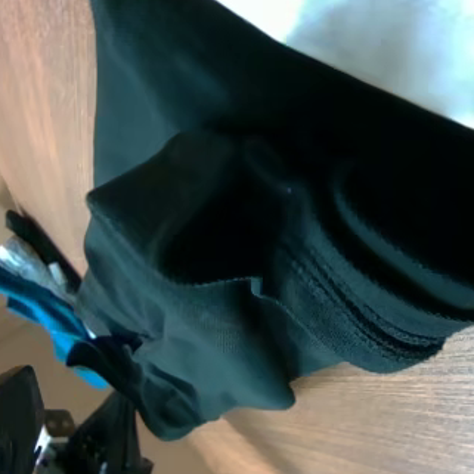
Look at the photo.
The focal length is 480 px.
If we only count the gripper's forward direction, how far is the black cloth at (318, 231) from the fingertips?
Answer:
0.008 metres ahead.
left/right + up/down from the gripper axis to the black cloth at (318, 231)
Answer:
Shift 0.007 metres to the right and 0.031 metres up.
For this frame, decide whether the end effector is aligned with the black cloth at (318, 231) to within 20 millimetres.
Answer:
No
